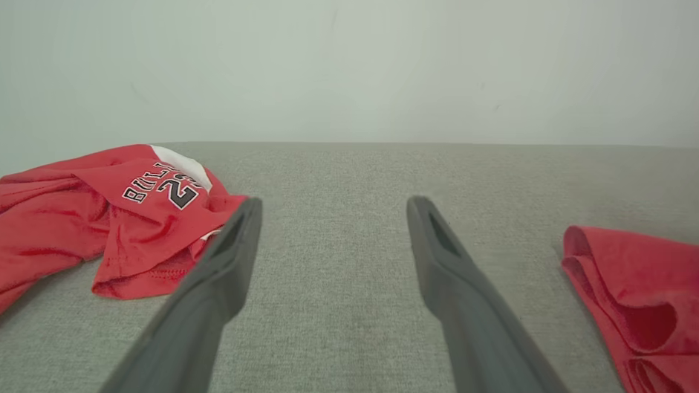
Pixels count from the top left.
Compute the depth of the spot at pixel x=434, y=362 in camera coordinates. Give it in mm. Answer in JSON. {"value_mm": 189}
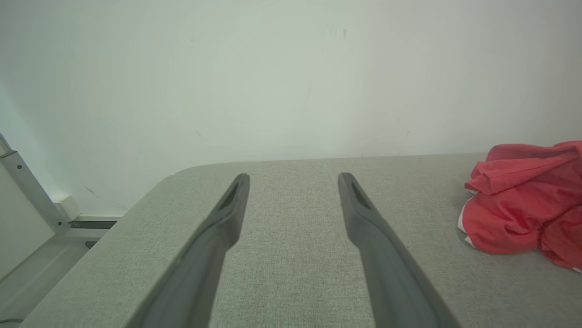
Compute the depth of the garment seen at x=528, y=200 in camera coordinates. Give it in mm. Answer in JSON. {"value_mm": 216}
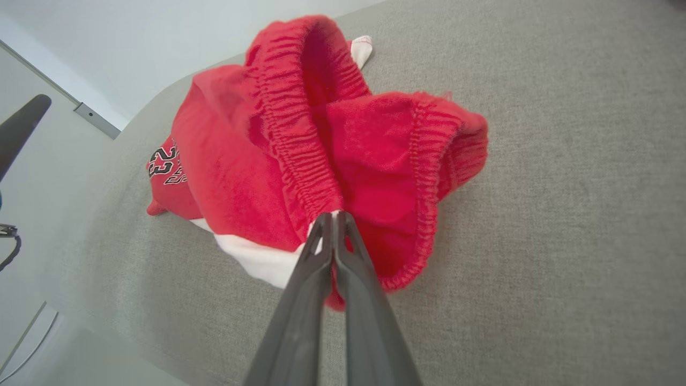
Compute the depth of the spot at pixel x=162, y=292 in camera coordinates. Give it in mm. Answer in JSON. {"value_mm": 216}
